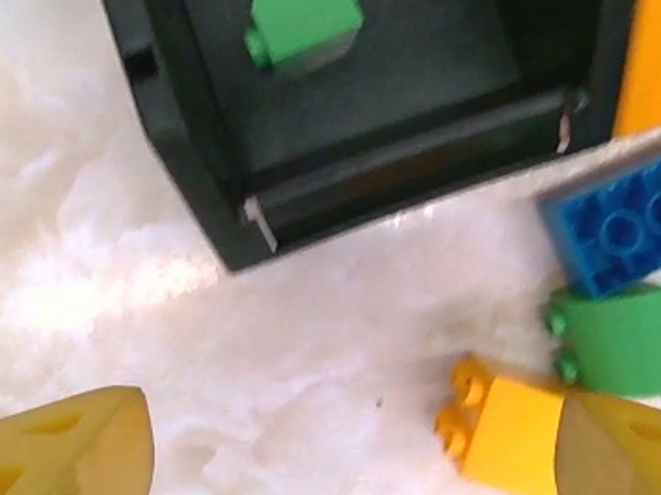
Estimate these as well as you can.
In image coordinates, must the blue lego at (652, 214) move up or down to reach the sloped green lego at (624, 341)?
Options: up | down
down

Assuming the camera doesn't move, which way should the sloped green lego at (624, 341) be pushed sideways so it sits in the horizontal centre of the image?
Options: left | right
left

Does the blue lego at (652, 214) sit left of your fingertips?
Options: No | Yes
No

